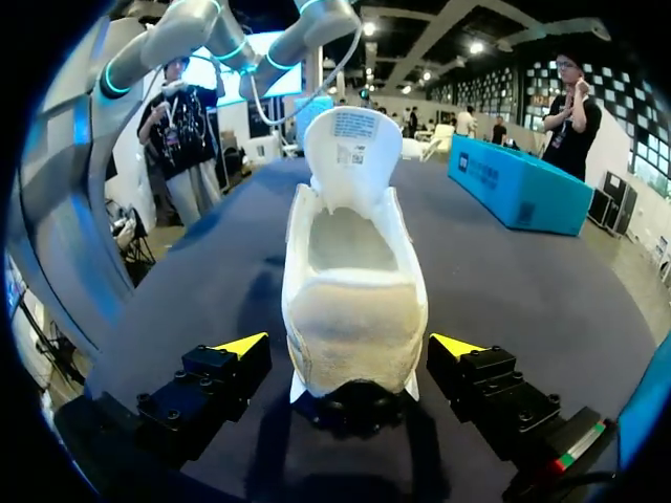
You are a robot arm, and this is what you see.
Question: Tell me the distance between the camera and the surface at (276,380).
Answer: About 15.0 centimetres

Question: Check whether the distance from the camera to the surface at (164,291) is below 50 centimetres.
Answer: Yes

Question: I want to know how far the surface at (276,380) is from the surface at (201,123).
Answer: About 148.5 centimetres

